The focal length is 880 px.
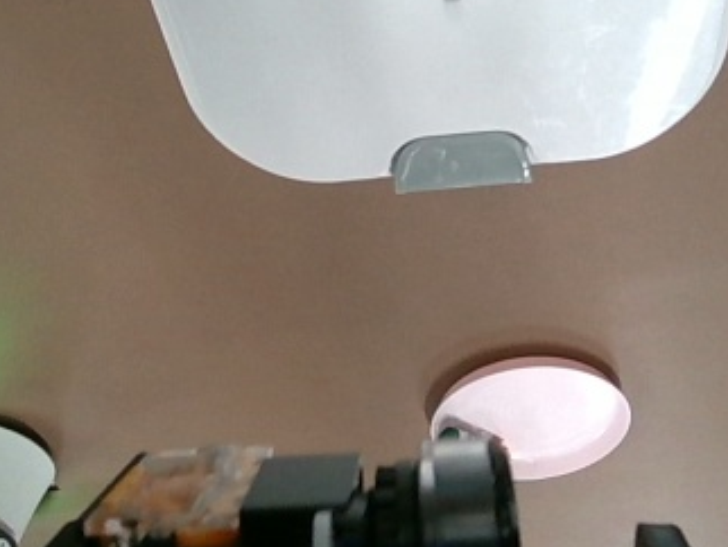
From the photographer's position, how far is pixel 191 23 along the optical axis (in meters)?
0.359

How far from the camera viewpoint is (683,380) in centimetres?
78.9

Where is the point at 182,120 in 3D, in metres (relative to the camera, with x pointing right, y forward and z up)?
(-0.119, 0.583, 0.101)

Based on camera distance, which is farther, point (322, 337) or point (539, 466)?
point (539, 466)

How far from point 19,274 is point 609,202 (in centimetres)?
45.3

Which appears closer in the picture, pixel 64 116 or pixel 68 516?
pixel 64 116

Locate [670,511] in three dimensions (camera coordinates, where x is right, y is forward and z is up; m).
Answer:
(0.345, 0.969, -0.268)

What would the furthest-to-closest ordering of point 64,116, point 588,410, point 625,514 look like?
point 625,514
point 588,410
point 64,116

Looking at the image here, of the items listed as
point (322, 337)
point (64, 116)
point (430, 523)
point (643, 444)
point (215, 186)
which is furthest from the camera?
point (643, 444)

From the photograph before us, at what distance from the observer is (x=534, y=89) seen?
1.229 ft

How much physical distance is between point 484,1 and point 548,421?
21.63 inches

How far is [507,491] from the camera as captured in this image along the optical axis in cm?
15.4

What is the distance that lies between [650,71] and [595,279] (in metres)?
0.341

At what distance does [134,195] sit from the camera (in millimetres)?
633

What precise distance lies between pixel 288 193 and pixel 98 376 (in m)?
0.282

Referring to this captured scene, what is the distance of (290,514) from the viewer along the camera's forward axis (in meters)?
0.143

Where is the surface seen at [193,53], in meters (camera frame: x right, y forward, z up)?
(-0.071, 0.369, 0.092)

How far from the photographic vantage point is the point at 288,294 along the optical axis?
70.8 centimetres

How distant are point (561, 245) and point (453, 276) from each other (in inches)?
3.49

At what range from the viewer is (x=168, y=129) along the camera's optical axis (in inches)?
23.18

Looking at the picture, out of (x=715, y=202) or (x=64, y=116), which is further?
(x=715, y=202)

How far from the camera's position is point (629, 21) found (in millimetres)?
350

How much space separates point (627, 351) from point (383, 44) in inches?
19.07
